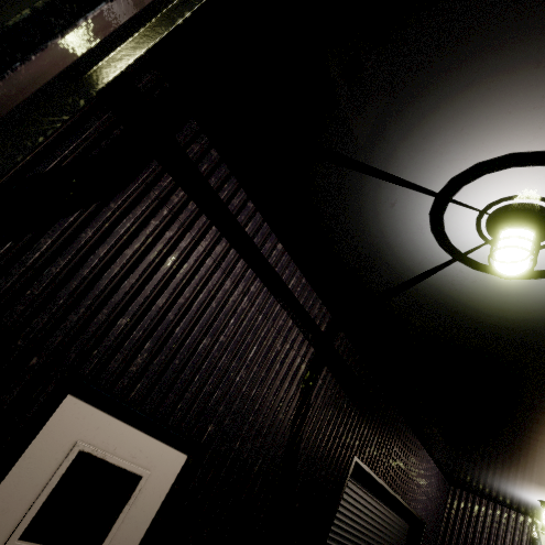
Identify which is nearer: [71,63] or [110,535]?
[71,63]

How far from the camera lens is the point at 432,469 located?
8872 mm

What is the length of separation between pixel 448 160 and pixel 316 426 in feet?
12.8

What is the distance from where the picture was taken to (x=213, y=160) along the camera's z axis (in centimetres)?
354

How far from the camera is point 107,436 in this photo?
2.85 m

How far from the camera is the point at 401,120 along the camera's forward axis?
2.49 m

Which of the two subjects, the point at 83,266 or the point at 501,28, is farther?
the point at 83,266

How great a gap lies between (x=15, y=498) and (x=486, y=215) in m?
4.03

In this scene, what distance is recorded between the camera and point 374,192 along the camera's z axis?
10.0ft

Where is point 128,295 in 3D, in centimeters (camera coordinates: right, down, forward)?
(-121, 21, 290)

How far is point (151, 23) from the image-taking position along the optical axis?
0.90 metres

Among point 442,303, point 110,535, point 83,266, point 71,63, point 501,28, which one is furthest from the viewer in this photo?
point 442,303

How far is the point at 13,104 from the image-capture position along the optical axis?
687 millimetres

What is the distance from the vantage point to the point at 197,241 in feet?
11.2

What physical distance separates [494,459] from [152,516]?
21.8 feet

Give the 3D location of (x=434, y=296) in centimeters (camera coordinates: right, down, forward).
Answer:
(170, 28, 376)

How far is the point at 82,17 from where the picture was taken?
0.78m

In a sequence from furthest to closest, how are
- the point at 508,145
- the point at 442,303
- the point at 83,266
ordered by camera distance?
the point at 442,303 > the point at 83,266 > the point at 508,145

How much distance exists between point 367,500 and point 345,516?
0.86m

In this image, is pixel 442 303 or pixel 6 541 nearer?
pixel 6 541

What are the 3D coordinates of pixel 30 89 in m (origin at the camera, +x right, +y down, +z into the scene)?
(-0.48, -0.36, 0.71)

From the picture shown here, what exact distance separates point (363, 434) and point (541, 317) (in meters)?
3.78

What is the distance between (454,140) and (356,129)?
666 millimetres
